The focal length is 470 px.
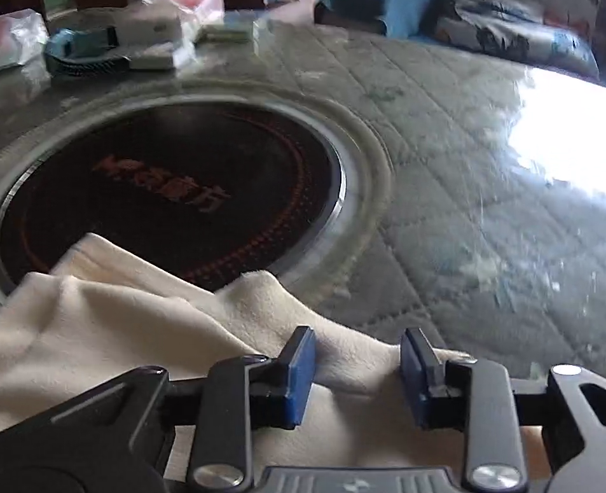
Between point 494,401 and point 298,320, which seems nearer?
point 494,401

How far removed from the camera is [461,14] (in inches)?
56.97

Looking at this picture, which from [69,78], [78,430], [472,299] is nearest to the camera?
[78,430]

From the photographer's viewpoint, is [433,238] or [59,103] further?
[59,103]

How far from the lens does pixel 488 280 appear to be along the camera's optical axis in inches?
8.40

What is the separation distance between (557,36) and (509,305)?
5.104 feet

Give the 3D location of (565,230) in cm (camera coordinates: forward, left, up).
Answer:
(24.1, -14.9, 0.8)

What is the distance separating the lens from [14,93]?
0.43 meters

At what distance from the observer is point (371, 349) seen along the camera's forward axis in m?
0.16

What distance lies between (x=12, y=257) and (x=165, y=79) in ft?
0.80

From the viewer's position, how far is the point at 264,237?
0.25 meters

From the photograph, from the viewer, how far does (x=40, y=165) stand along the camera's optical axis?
323 mm

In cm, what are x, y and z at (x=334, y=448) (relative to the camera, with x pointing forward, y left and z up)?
(13.8, -0.9, -6.3)

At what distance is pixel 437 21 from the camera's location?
1.50 m

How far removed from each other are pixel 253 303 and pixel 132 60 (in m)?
0.36

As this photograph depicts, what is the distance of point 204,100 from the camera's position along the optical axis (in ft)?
1.26

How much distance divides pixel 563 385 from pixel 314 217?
0.19m

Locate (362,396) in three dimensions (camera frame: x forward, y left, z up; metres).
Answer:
(0.147, -0.019, -0.049)

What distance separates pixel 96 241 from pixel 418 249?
0.17m

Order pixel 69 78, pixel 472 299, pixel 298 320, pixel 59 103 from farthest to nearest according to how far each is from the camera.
pixel 69 78
pixel 59 103
pixel 472 299
pixel 298 320

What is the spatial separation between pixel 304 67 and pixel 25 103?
11.46 inches

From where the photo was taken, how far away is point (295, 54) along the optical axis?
0.46 m

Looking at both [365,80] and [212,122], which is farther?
[365,80]
